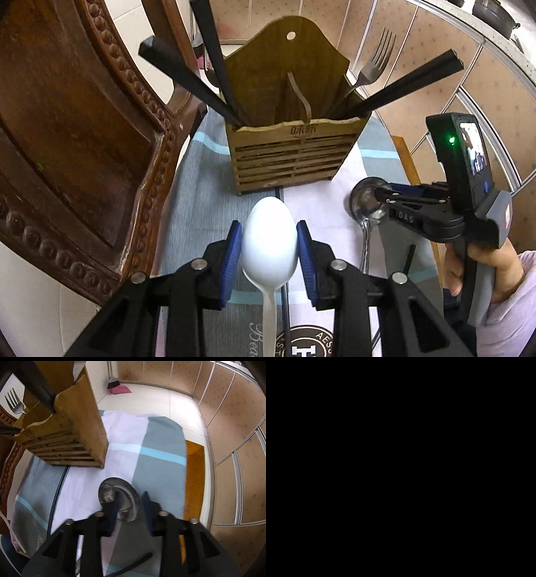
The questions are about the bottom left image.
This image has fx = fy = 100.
Question: So is point (195,500) further from the camera than 0.1 m, would you say?
A) Yes B) No
Answer: A

Question: Compare the depth of point (164,475) and the steel ladle at (121,499). Which is farther?
A) point (164,475) B) the steel ladle at (121,499)
Answer: A

Question: From the camera, how far is point (164,441)?
A) 0.11 m B) 0.06 m C) 0.04 m D) 0.18 m
Answer: D

Question: the depth at point (144,442)?
A) 0.18 m B) 0.42 m C) 0.28 m
Answer: A

Question: Which one is less deep in the scene, point (178,493) or point (190,440)?
A) point (190,440) B) point (178,493)
Answer: B

